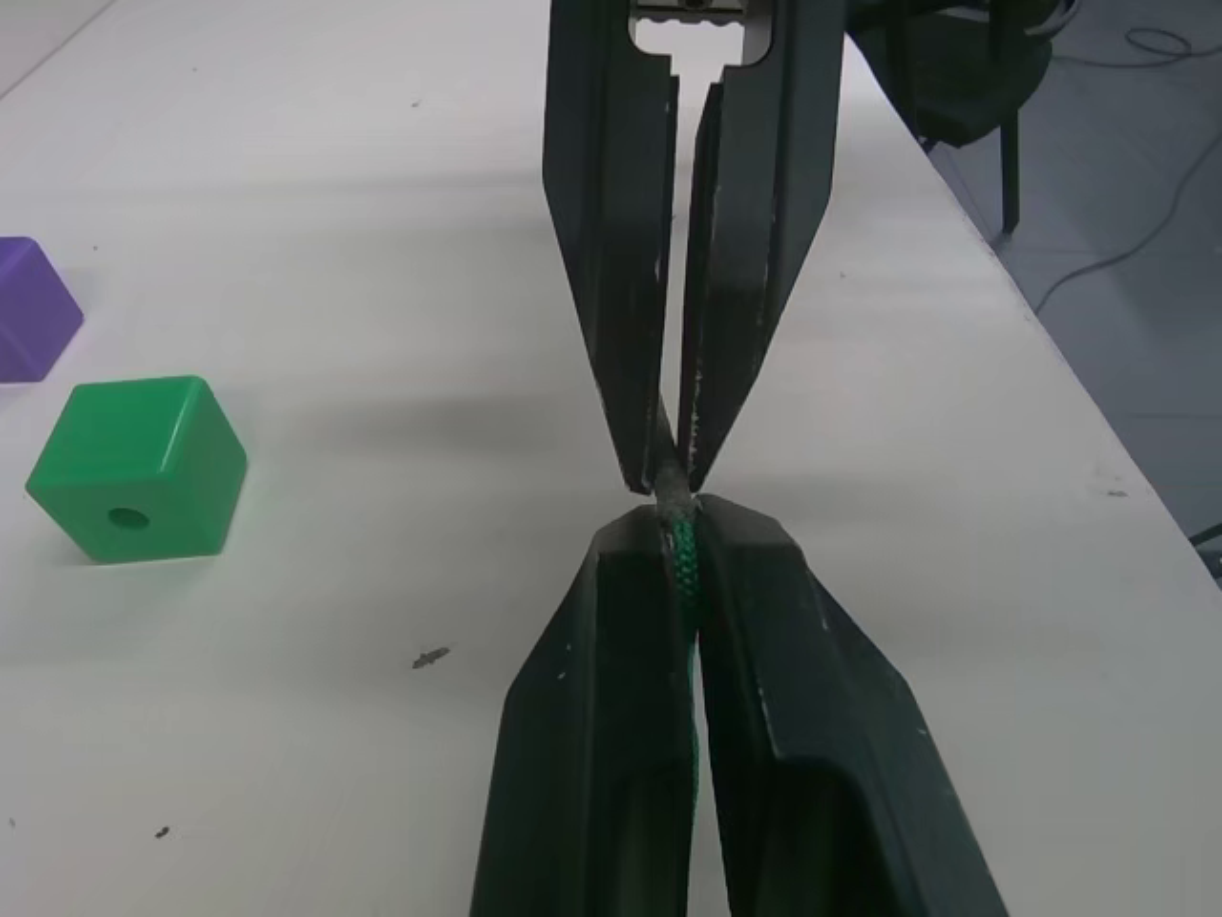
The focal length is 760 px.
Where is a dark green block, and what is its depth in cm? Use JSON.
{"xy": [140, 469], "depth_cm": 14.7}
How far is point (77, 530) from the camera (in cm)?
15.5
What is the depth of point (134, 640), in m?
0.152
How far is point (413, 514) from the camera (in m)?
0.172
